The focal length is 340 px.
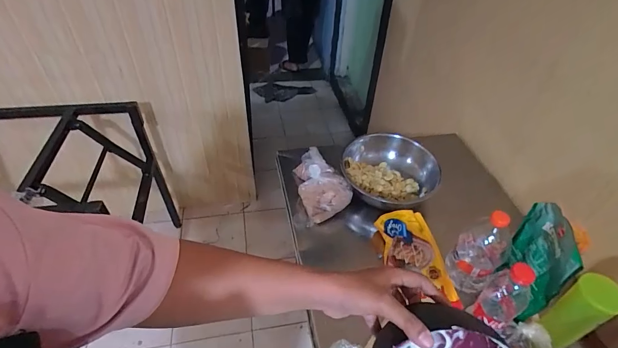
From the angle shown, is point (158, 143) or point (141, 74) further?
point (158, 143)

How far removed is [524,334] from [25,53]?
1614mm

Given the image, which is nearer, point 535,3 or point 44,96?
point 44,96

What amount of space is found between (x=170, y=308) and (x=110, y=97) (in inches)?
47.15

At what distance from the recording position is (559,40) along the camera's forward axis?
1593mm

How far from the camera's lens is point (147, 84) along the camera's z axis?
1309 millimetres

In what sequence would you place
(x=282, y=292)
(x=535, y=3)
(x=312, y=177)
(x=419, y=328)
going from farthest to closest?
(x=535, y=3)
(x=312, y=177)
(x=282, y=292)
(x=419, y=328)

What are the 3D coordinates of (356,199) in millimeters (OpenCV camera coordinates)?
(126, 66, 903)

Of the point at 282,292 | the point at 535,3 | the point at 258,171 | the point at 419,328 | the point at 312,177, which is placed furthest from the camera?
the point at 258,171

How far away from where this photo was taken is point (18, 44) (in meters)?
1.134

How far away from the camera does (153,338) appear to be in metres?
1.307

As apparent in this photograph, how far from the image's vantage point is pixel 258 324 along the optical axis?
1364mm

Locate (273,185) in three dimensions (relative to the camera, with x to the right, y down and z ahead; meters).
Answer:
(-0.218, 0.070, 2.112)

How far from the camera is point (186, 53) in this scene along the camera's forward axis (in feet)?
4.322

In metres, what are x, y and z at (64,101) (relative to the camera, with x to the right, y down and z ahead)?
(-0.882, -0.261, 1.235)

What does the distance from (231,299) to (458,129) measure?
178.9cm

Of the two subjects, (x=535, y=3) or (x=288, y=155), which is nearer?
(x=288, y=155)

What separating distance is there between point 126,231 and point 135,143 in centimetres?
125.4

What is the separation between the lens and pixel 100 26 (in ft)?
3.814

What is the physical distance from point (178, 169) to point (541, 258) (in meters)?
1.453

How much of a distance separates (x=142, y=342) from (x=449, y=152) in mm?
1315

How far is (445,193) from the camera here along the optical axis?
3.543ft

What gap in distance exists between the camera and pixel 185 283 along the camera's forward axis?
346 mm
